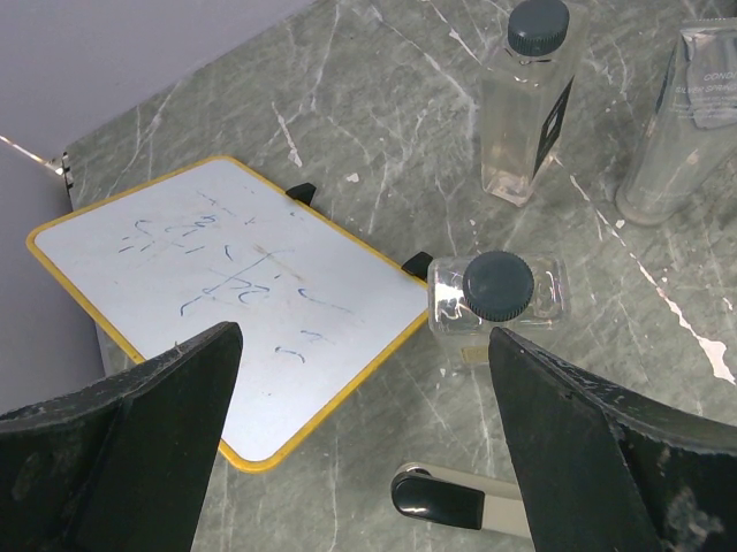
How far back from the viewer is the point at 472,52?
49.5 centimetres

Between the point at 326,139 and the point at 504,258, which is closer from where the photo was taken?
the point at 504,258

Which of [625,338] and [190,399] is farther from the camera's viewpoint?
[625,338]

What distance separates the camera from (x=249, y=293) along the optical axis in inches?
14.24

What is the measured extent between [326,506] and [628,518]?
14.12 inches

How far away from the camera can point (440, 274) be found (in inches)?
9.90

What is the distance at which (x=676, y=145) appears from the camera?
0.293m

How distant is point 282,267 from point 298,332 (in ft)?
0.234

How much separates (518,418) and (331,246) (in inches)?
12.25

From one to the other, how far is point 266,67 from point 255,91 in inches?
1.47

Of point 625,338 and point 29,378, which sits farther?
point 29,378

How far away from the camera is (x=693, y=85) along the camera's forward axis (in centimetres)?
25.5

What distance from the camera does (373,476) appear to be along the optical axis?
1.251ft

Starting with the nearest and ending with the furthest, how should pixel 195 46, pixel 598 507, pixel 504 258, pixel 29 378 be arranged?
pixel 598 507
pixel 504 258
pixel 29 378
pixel 195 46

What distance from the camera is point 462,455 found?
0.370m

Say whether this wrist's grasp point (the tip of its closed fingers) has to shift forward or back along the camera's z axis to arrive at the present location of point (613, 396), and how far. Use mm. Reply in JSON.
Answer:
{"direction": "back", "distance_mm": 61}

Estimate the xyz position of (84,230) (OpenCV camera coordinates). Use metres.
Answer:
(-0.246, -0.042, 0.388)

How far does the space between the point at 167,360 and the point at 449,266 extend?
0.565ft

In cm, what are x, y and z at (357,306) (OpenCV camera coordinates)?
(-0.8, 2.2, 36.7)

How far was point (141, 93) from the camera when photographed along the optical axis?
0.592 metres

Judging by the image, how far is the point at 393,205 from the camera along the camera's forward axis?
458 mm

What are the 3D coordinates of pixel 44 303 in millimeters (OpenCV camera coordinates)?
(-352, 26, 486)

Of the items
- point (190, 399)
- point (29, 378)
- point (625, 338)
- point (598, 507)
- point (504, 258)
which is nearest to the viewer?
point (598, 507)

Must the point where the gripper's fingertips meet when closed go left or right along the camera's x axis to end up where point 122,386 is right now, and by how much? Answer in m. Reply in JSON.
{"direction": "left", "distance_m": 0.051}

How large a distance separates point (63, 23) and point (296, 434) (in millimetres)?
518

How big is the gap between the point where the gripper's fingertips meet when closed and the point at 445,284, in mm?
107

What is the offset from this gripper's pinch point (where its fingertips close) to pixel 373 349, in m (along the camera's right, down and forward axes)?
(0.003, 0.034, 0.190)
